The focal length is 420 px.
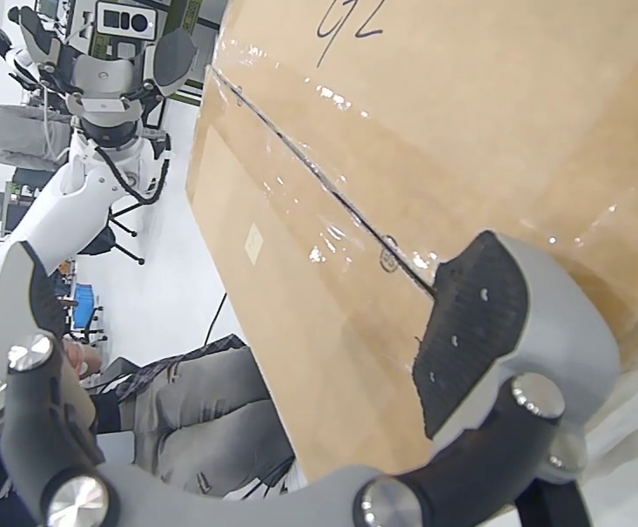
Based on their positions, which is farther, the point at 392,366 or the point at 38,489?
the point at 392,366

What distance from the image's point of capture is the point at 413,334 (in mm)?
137

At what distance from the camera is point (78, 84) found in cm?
34.1

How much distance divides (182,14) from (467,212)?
1804 mm

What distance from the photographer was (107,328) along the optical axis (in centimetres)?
393.4

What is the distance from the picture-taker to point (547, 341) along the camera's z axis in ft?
0.255

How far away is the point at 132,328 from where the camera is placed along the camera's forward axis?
326.1cm

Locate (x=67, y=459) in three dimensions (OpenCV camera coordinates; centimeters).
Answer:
(-3.9, 3.1, 6.1)

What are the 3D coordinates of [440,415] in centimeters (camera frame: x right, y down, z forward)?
(2.3, 3.0, 8.6)

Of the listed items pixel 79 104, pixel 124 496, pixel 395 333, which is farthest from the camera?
pixel 79 104

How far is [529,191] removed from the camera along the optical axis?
4.17 inches

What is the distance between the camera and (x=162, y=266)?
2.838 metres

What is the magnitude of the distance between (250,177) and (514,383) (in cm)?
19.2

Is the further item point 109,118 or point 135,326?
point 135,326

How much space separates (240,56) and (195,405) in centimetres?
87.0

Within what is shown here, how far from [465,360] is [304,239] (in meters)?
0.112

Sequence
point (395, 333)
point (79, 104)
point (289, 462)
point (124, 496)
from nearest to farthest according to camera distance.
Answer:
1. point (124, 496)
2. point (395, 333)
3. point (79, 104)
4. point (289, 462)

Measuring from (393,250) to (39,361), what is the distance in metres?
0.107

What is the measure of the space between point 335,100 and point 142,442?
1009 mm

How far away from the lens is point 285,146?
0.672ft

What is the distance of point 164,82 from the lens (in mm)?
337

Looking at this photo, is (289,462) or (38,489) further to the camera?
(289,462)

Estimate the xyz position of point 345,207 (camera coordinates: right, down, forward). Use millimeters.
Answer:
(9, -21, 165)
